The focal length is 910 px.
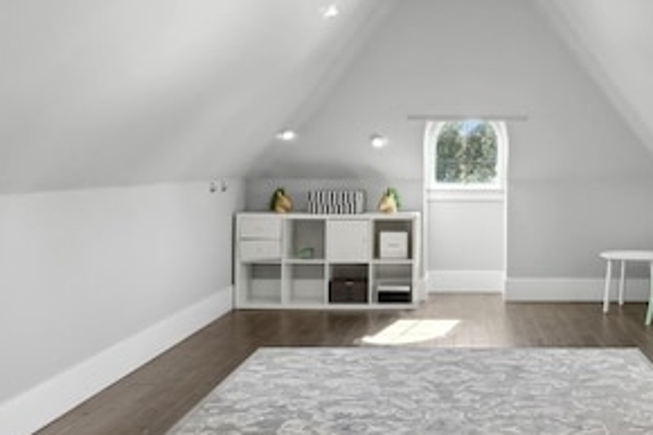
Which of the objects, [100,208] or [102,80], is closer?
[102,80]

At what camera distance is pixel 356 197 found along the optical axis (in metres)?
8.18

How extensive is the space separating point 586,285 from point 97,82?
5.46 m

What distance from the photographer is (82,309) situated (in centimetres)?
503

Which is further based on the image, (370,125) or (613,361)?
(370,125)

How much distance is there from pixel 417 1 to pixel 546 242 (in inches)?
98.0

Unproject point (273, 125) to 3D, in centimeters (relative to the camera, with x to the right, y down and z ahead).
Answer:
(-42, -77, 758)

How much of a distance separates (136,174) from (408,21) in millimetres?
3102

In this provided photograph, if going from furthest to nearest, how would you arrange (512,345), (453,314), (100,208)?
(453,314)
(512,345)
(100,208)

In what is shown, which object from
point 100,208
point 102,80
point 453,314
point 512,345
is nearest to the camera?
point 102,80

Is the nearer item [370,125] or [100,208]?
[100,208]

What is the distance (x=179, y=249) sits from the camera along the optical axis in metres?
6.69

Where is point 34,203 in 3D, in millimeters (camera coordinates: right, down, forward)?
(-1356, -72, 4545)

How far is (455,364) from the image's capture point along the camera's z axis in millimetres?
5634

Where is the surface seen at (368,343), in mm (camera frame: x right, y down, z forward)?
(306, 884, 6460)

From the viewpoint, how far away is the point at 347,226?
7996mm

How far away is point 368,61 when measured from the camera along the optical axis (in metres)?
8.04

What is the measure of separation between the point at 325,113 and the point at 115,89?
4126mm

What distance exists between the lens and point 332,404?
187 inches

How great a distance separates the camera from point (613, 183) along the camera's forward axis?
806 cm

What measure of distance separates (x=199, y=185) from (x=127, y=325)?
1.76 metres

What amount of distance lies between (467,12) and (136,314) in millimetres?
3750

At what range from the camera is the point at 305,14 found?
5.70 m
